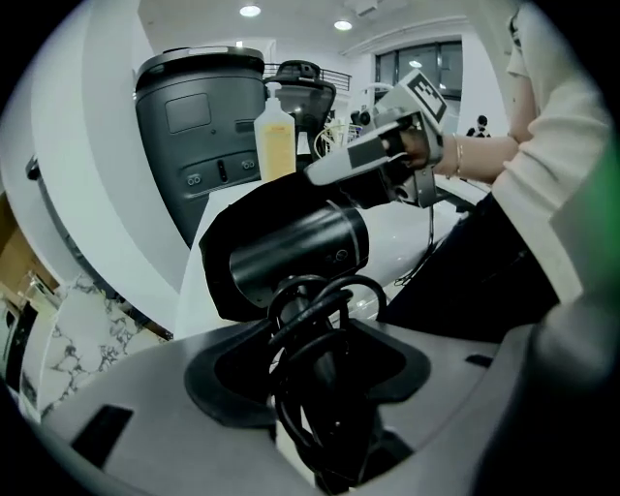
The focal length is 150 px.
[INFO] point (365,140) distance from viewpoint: 11.0 cm
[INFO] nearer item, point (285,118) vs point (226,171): point (285,118)
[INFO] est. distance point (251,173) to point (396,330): 70.4 cm
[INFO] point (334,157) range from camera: 11.7 cm
